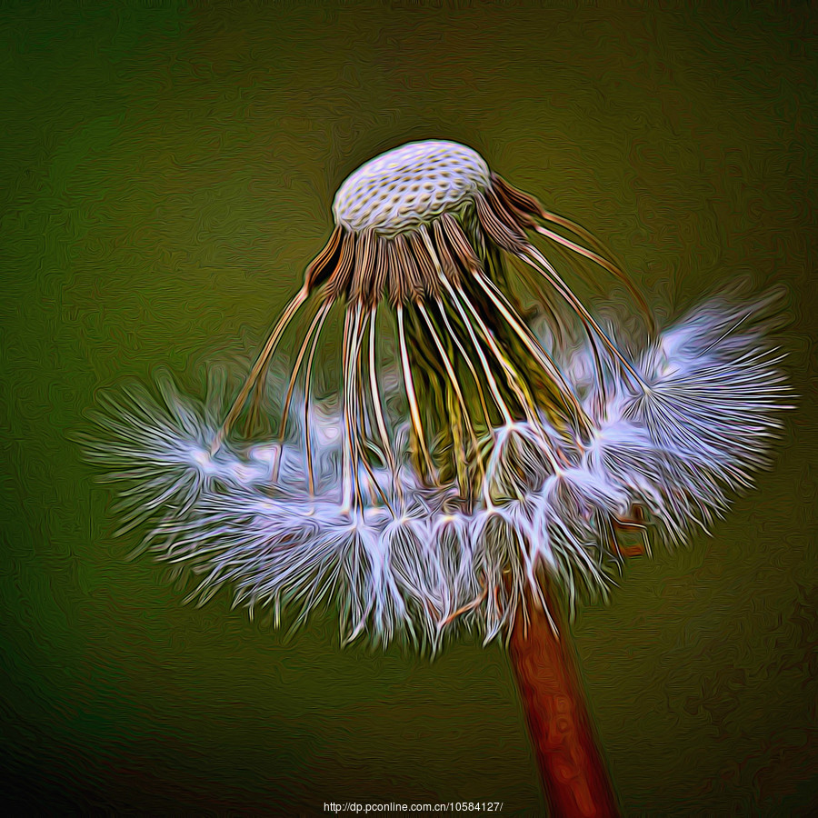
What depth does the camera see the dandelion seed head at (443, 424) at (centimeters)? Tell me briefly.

5.3 centimeters.

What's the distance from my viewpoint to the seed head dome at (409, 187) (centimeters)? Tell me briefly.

Close to 4.8 centimeters.

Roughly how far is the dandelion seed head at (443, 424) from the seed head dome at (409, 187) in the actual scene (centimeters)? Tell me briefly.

Close to 1.3 centimeters.

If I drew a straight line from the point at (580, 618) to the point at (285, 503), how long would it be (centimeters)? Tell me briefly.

Close to 2.0 centimeters.

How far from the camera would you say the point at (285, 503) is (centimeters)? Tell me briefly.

Roughly 5.3 centimeters.

